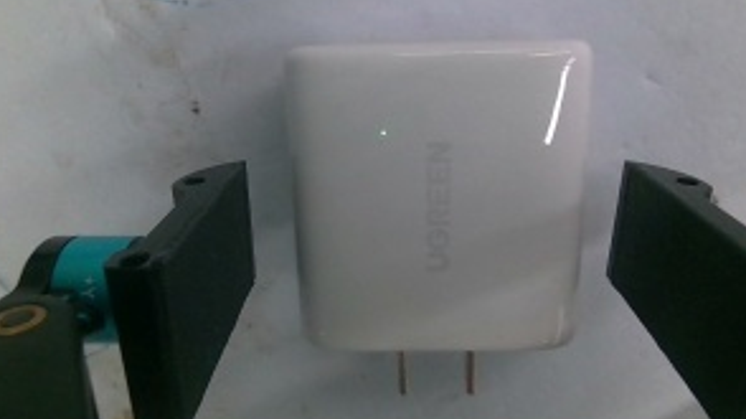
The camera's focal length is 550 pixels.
> Give me the width of the white charger, please. A rough figure will do. Say it as you would aloud.
Four centimetres
